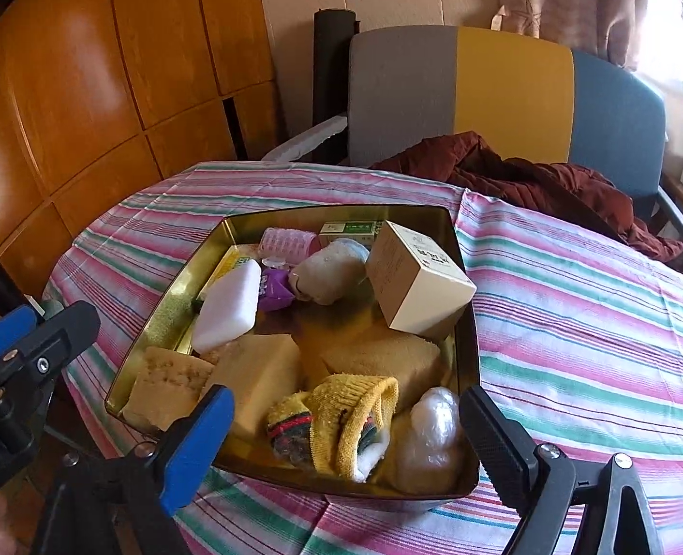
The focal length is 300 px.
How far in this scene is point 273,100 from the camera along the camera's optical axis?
4.089 feet

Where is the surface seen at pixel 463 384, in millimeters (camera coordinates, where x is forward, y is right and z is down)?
(180, 82, 71)

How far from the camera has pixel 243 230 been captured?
0.37 meters

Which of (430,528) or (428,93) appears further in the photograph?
(428,93)

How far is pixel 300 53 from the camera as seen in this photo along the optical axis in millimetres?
1098

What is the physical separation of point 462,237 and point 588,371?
0.22 m

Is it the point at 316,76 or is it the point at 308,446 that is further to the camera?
the point at 316,76

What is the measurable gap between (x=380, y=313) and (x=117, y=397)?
0.823ft

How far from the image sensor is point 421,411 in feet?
0.50

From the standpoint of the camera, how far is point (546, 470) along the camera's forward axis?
5.3 cm

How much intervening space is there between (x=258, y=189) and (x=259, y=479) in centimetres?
49.9

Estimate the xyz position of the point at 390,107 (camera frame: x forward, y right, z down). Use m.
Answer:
(0.872, 0.160, -0.571)

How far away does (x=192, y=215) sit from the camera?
50.3 cm

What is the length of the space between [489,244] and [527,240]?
0.196 ft

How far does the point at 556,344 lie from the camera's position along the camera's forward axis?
0.22 m

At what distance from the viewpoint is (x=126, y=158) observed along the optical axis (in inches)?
28.11

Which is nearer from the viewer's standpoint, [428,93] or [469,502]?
[469,502]
